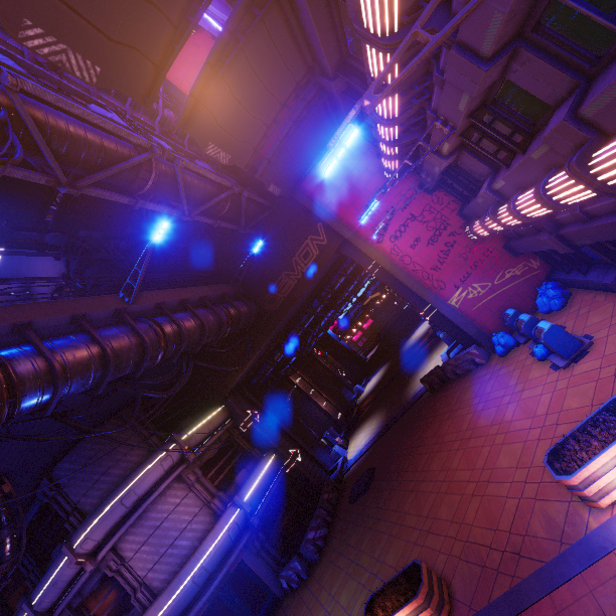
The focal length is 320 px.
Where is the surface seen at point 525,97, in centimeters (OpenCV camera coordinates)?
(456, -443, 676)

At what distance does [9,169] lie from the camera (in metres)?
7.12

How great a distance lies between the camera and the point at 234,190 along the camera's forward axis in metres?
14.4

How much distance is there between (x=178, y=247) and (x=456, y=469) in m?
18.3

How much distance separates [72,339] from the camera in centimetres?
906

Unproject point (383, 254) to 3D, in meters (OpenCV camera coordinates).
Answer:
(3.76, -2.69, 16.02)

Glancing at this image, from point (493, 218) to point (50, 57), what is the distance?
11453mm

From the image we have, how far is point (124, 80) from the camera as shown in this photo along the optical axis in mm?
6433

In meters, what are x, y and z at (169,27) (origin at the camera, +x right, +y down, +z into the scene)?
(-2.86, -5.79, 6.50)

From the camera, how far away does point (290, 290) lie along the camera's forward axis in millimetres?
19501

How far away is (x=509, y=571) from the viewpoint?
23.2ft

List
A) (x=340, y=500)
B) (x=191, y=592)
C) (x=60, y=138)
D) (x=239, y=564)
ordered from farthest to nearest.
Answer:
1. (x=340, y=500)
2. (x=239, y=564)
3. (x=191, y=592)
4. (x=60, y=138)

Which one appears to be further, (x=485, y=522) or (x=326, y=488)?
(x=326, y=488)

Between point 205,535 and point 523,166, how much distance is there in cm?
1936

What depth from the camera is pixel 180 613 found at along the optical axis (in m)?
13.9

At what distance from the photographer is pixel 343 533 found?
15.1 meters

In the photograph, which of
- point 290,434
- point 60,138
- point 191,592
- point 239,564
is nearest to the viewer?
point 60,138

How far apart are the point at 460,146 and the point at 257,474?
751 inches

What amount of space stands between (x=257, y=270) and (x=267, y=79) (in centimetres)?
1157

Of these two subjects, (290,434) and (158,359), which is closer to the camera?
(158,359)

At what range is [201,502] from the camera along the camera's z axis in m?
16.6

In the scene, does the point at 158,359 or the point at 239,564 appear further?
the point at 239,564

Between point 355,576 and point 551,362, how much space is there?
401 inches
